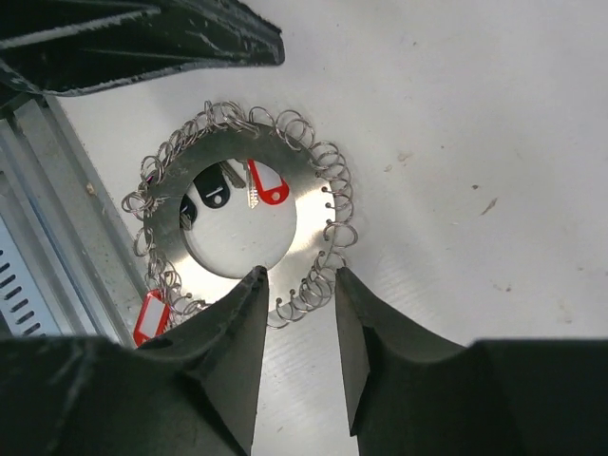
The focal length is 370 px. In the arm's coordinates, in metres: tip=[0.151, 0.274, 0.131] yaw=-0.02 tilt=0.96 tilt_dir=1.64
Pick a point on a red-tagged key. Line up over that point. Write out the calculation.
Red-tagged key: pixel (153, 318)
Spot straight below the gripper: (322, 266)
Offset right in the image ≈ -0.127 m
Offset up in the image ≈ -0.041 m
Image right, in the arm's axes = (cos(yaw), sin(yaw)) = (cos(-0.02), sin(-0.02)) = (1.000, -0.020)
Image up, in the arm's axes = (-sin(yaw), cos(yaw)) = (0.020, 1.000)
Move = offset right · image right + offset up · image up = -0.127 · (1.000, -0.020) + (-0.041) · (0.020, 1.000) = (-0.128, -0.038) m
Goal = tip + move = (0.151, 0.274) + (-0.128, -0.038) = (0.023, 0.236) m
Length of the move = √((-0.128)² + (-0.038)²) = 0.134 m
Lined up already (within 0.02 m)? 0.134 ≥ 0.02, so no
